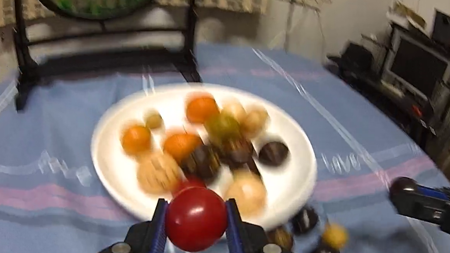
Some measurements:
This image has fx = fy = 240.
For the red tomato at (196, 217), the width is 0.029 m.
